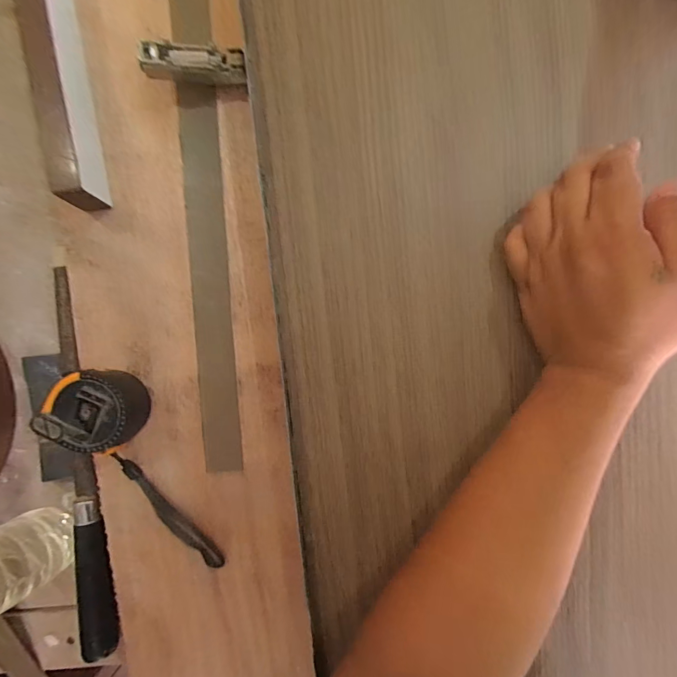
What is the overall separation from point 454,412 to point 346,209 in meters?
0.165

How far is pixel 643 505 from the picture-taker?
259 millimetres

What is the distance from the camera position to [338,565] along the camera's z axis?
0.267m

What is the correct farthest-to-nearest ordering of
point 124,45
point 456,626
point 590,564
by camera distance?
point 124,45 > point 590,564 > point 456,626

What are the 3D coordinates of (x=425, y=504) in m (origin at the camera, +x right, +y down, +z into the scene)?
(0.066, 0.126, 0.264)

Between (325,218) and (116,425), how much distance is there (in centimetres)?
20.6

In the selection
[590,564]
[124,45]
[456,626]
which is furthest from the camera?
[124,45]

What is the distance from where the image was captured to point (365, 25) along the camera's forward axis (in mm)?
273

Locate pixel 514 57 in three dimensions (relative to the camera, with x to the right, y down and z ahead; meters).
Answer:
(0.125, -0.195, 0.271)

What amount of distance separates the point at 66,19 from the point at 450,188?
296mm

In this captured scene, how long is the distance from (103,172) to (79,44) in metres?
0.094

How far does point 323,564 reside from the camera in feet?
0.875

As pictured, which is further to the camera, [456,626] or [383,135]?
[383,135]

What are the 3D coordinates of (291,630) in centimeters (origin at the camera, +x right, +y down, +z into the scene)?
(-3.9, 24.5, 29.2)

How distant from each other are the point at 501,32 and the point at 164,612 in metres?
0.511

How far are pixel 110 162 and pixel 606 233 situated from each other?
0.346 m

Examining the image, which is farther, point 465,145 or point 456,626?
point 465,145

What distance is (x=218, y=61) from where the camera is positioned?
0.945 feet

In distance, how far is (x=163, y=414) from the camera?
29.8 centimetres

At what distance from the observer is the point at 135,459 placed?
30.2 centimetres

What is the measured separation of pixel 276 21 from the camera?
273 millimetres

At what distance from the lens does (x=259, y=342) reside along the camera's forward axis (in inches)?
11.73

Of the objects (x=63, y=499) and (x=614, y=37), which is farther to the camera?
(x=63, y=499)
